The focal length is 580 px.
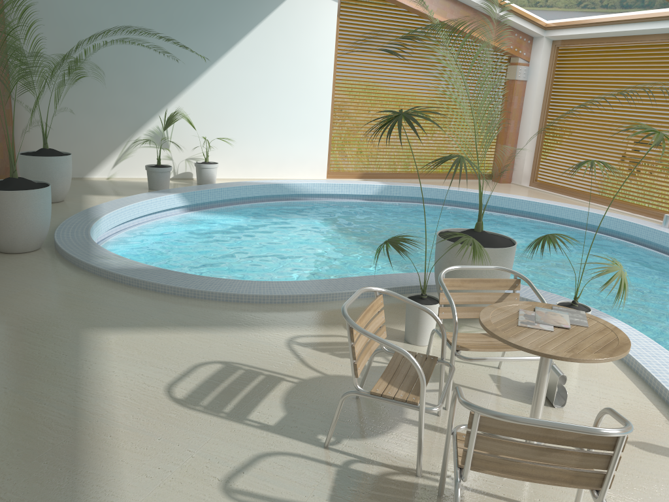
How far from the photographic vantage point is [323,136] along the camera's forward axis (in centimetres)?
1120

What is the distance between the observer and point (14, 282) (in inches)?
194

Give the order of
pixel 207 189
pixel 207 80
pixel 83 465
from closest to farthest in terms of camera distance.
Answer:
pixel 83 465
pixel 207 189
pixel 207 80

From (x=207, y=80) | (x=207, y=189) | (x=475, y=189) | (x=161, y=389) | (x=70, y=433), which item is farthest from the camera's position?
(x=475, y=189)

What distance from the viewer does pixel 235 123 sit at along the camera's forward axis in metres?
10.5

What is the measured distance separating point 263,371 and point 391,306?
1617 millimetres

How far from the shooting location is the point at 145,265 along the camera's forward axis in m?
5.32

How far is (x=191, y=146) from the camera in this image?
1030 centimetres

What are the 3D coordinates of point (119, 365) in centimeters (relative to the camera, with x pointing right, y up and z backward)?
(-135, -72, -364)

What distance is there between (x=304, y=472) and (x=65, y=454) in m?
1.15

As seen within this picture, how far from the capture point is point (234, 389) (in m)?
3.46

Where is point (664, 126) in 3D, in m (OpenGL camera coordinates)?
(5.63, 2.12, -9.88)

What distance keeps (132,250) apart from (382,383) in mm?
4854

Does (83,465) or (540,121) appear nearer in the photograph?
(83,465)

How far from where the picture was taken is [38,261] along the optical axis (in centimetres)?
547

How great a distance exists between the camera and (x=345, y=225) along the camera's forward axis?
8.96m

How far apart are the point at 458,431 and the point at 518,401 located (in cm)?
115

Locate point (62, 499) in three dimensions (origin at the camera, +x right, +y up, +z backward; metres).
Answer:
(-1.16, -1.06, -2.48)

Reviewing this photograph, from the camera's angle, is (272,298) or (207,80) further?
(207,80)

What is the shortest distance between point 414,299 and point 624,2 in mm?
15130

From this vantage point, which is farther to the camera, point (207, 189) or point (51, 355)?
point (207, 189)

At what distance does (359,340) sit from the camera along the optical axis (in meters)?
2.88

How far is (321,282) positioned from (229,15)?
6.63 meters
